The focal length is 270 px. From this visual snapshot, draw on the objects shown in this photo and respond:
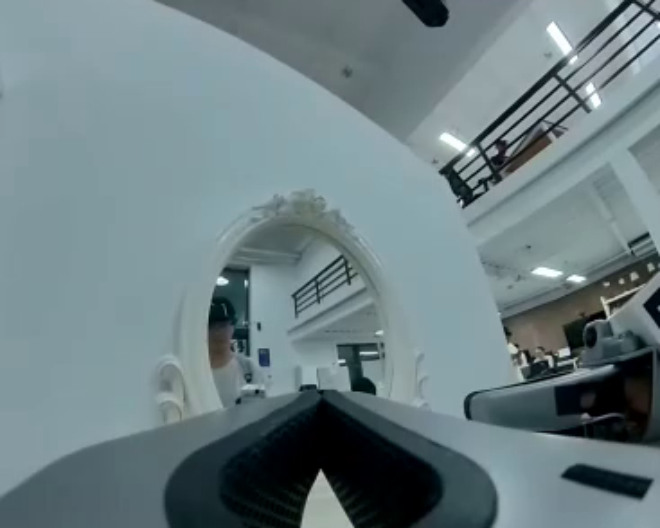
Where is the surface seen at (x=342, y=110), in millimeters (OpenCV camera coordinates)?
(69, -768, 1234)

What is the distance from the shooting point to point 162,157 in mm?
617

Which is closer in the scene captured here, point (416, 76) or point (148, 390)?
point (148, 390)

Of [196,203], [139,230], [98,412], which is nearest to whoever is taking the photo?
[98,412]

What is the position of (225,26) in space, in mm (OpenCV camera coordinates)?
(-1682, -3948, 3360)

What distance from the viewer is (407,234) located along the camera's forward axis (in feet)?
3.235

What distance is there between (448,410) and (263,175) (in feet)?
2.883

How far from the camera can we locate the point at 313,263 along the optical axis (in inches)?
30.07

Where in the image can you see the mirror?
(290, 306)

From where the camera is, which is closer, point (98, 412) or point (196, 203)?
point (98, 412)

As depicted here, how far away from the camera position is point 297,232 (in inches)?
28.24

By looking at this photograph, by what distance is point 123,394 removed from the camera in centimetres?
37.8

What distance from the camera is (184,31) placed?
37.17 inches

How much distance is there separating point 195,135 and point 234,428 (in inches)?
33.29

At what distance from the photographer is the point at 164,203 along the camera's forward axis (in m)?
0.568

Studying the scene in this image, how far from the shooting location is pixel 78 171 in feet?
1.586

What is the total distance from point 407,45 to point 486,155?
7.424 feet

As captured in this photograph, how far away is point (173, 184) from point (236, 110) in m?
0.423
